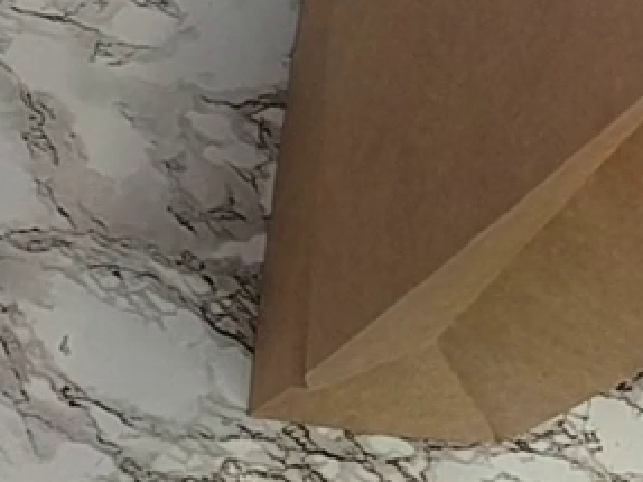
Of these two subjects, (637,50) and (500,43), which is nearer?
(637,50)

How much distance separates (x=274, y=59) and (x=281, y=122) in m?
0.04

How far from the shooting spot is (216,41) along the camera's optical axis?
39.0cm

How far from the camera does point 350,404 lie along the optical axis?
12.12 inches

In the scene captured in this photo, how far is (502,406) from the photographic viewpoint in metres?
0.30

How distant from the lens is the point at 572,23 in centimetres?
13.8

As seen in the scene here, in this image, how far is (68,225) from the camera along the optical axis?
322mm

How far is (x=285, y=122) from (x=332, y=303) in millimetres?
150

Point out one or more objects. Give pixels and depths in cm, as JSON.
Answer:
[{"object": "brown paper bag", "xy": [628, 43], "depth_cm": 12.1}]

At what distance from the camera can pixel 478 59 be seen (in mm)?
174

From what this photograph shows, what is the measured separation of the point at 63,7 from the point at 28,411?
20.2cm

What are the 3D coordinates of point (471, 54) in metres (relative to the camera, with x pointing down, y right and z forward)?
(-0.045, 0.036, 0.177)

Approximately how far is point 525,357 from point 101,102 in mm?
226

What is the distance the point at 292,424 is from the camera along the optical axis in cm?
31.6

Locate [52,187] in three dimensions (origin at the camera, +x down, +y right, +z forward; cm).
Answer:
(-2.1, -12.1, 32.6)

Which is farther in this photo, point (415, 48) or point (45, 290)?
point (45, 290)

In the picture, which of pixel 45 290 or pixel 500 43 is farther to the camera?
pixel 45 290

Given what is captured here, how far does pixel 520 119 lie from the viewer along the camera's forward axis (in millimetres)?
152
